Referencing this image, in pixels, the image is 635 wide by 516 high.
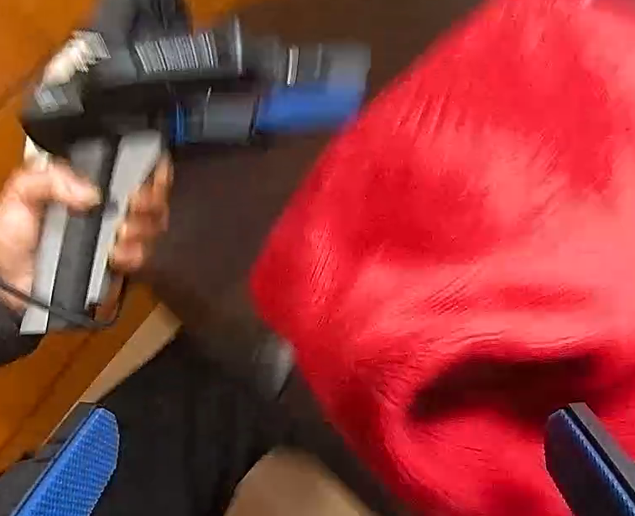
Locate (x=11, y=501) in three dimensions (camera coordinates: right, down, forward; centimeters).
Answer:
(-5.3, 4.2, 7.0)

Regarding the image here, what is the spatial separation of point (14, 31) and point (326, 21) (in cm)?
75.2

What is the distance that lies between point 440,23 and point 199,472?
461 mm

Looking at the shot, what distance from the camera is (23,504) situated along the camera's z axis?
0.233 ft

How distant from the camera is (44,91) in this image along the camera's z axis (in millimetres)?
200

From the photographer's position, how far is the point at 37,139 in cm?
21.6

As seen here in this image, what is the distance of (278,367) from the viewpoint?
273mm

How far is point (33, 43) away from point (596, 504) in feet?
3.973

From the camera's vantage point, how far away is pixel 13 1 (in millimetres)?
881

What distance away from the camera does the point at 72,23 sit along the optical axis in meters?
0.977

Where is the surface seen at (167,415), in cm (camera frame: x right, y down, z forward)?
(-12.7, 13.3, 40.9)

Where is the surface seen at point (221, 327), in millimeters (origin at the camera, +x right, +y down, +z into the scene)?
(-61, 44, 322)

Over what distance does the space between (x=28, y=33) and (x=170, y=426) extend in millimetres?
966

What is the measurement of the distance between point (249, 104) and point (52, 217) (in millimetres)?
117

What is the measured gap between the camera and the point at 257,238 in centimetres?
36.4

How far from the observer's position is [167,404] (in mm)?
417

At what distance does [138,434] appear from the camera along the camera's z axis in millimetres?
388

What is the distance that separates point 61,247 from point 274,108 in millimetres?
127
